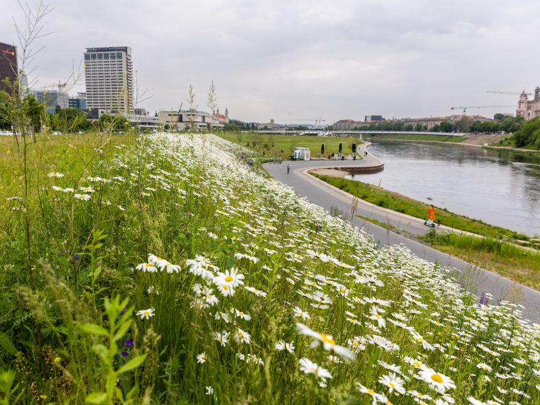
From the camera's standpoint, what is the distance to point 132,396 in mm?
1520

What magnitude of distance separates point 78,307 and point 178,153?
24.4 feet

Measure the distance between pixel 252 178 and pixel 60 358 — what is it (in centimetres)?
1081

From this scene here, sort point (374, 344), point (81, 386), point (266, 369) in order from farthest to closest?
point (374, 344) → point (81, 386) → point (266, 369)

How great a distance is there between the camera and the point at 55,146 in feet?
13.3

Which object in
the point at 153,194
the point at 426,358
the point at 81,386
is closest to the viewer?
the point at 81,386

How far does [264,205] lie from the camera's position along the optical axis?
7.79m

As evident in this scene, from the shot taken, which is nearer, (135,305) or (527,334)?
(135,305)

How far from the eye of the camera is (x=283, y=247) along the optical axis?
4.35 metres

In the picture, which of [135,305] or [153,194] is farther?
[153,194]

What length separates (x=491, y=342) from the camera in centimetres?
422

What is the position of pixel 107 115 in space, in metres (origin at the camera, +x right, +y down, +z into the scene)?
(-2.10, -1.12, 4.01)

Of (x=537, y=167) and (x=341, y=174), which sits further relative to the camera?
(x=537, y=167)

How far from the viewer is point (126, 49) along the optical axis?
8131 millimetres

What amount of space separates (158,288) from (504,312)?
6.03m

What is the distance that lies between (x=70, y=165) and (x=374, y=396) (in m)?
5.01

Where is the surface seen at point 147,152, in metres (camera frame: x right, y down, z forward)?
(-2.54, -1.03, 6.48)

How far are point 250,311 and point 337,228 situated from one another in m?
6.09

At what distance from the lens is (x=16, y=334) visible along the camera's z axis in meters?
2.06

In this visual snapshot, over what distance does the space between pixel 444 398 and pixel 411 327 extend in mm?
617

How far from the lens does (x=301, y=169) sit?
119ft

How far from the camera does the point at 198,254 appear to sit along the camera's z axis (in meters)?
2.67

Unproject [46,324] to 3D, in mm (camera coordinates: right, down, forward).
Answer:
(-1352, 740, 1866)
